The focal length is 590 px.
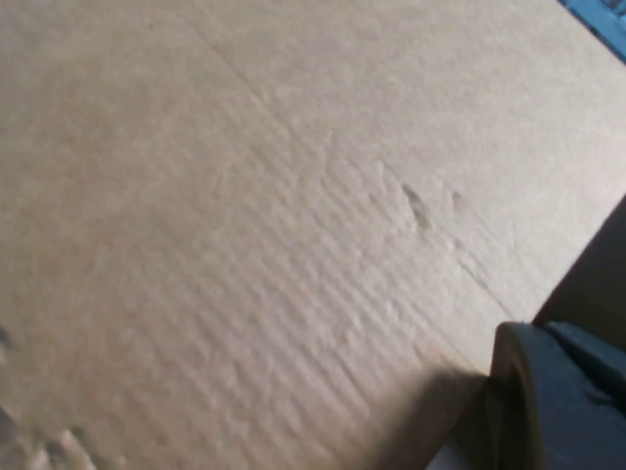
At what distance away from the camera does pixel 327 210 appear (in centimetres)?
12.5

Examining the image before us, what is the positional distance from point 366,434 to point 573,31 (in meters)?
0.19

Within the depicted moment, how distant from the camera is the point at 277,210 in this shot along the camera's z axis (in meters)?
0.12

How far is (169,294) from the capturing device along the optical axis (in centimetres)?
9.9

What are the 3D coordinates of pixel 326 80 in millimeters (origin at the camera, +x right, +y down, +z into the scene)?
(3, -40, 149)

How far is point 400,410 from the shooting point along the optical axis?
107 millimetres

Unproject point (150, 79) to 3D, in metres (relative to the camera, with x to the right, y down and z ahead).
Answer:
(-0.034, -0.033, 0.122)

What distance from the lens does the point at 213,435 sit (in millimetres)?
90

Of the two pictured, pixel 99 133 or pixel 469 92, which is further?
pixel 469 92

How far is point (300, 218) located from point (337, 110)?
0.04m

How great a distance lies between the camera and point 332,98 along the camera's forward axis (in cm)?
14.6

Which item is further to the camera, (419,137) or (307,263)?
(419,137)

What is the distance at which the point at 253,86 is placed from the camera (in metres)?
0.14

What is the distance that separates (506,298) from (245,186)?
6.4 cm

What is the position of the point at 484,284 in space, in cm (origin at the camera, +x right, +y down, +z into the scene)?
(3.8, 1.0, 13.4)

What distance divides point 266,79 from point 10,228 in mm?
68

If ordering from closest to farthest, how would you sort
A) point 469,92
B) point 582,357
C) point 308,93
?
point 582,357 → point 308,93 → point 469,92

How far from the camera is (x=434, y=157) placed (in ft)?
0.50

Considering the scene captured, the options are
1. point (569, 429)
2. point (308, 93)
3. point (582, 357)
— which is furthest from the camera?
point (308, 93)

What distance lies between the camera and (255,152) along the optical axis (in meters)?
0.12

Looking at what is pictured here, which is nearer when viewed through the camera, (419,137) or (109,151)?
(109,151)
